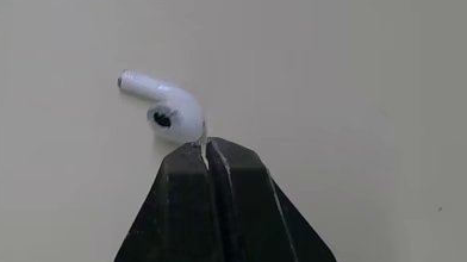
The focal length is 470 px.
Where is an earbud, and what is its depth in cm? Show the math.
Pixel: (166, 105)
Edges: (140, 73), (196, 141)
Apparent size = √((196 - 140)² + (141 - 73)²) = 88 px
True size ≈ 2.7 cm
Distance from the camera = focal length · true size / apparent size = 470 · 2.7 / 88 = 14.4 cm
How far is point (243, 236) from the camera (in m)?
0.063
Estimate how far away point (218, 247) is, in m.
0.064
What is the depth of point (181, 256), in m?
0.062
